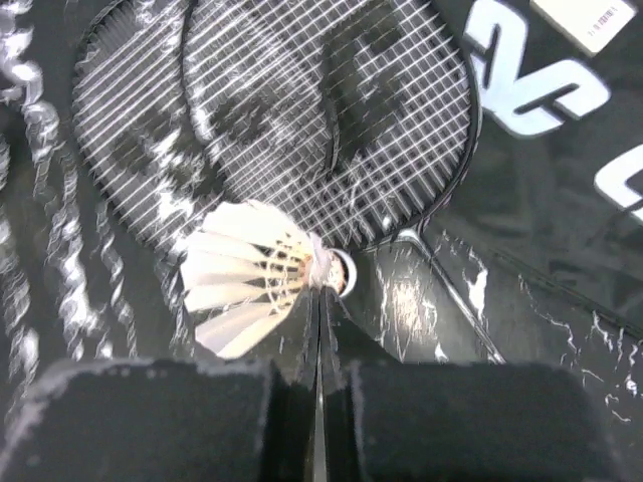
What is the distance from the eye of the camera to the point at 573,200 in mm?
278

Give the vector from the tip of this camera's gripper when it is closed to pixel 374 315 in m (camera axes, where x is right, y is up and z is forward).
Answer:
(0.039, -0.034, 0.149)

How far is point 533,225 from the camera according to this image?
282mm

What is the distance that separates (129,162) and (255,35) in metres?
0.142

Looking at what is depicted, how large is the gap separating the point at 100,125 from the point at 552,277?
372mm

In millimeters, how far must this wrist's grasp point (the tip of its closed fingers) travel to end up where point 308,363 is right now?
69

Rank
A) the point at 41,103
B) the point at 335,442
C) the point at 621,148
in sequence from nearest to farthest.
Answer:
the point at 335,442 < the point at 621,148 < the point at 41,103

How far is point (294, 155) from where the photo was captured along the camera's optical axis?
28.9cm

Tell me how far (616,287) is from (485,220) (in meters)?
0.102

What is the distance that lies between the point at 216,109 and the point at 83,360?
0.236m

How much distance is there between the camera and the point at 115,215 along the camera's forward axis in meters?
0.323

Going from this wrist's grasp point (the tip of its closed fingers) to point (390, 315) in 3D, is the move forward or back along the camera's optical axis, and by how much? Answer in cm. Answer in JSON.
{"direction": "forward", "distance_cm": 14.7}

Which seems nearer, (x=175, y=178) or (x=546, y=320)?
(x=546, y=320)

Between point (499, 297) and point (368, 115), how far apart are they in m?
0.163

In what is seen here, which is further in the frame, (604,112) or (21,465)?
(604,112)

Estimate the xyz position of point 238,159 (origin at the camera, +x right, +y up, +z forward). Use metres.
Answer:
(-0.066, 0.065, 0.299)

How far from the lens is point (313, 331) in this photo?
99 millimetres

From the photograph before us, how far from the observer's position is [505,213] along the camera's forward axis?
284mm

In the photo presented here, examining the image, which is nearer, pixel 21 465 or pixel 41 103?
pixel 21 465

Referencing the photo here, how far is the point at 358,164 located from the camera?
28.5 centimetres

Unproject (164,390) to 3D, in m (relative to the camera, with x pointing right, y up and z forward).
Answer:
(-0.013, -0.012, 0.033)

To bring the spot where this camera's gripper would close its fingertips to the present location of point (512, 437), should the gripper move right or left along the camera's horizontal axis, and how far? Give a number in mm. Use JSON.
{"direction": "right", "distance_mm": 16}

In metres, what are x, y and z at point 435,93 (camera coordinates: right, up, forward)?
(0.077, 0.105, 0.272)

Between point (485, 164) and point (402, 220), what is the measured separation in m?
0.072

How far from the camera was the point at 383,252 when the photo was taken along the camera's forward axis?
0.970 ft

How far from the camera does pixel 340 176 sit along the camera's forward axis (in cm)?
28.7

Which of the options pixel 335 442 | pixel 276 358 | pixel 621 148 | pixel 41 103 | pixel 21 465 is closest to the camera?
pixel 21 465
